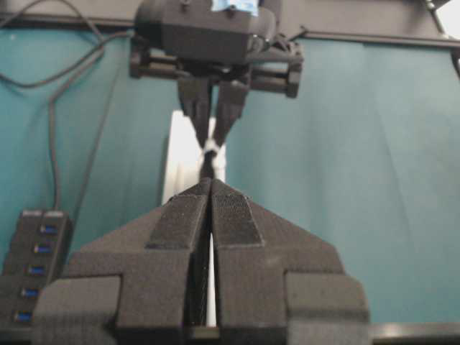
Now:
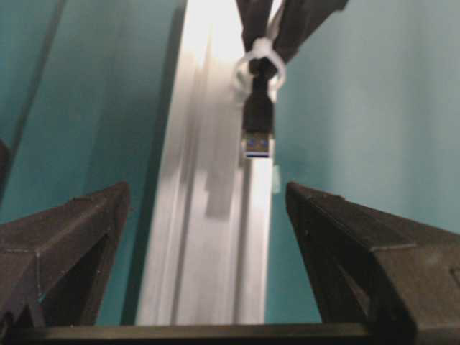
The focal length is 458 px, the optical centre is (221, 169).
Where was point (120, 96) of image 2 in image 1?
[138, 181]
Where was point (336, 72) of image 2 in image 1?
[265, 158]
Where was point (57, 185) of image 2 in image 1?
[105, 230]
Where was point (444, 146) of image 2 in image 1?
[333, 192]
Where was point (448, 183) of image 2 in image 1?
[337, 212]
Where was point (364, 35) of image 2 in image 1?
[280, 137]
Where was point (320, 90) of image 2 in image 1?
[256, 169]
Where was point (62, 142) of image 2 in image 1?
[107, 208]
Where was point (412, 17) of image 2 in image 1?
[309, 124]
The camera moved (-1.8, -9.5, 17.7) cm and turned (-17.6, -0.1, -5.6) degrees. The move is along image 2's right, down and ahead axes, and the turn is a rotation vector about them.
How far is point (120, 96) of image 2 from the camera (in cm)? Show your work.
In image 1: (138, 181)
Lens distortion: small
Without the rotation = (138, 181) rotated by (17.6, 0.1, 5.6) degrees = (142, 28)
Disparity in y = 28 − 96 = -68 px
Pixels from centre = 28 − 169 = -141 px
Depth = (focal length × move down − pixels from centre × move ahead) / disparity = (458 × (-9.5) − (-141) × 17.7) / (-68) = (-4351 − (-2495.7)) / (-68) = -1855.3 / (-68) = 27.3 cm
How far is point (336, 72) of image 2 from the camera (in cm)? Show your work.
In image 1: (265, 158)
Lens distortion: small
Without the rotation = (265, 158) rotated by (17.6, 0.1, 5.6) degrees = (276, 17)
Disparity in x = 276 − 336 = -60 px
Pixels from centre = 276 − 221 = 55 px
Depth = (focal length × move right − pixels from centre × move ahead) / disparity = (458 × (-1.8) − 55 × 17.7) / (-60) = (-824.4 − 973.5) / (-60) = -1797.9 / (-60) = 30.0 cm
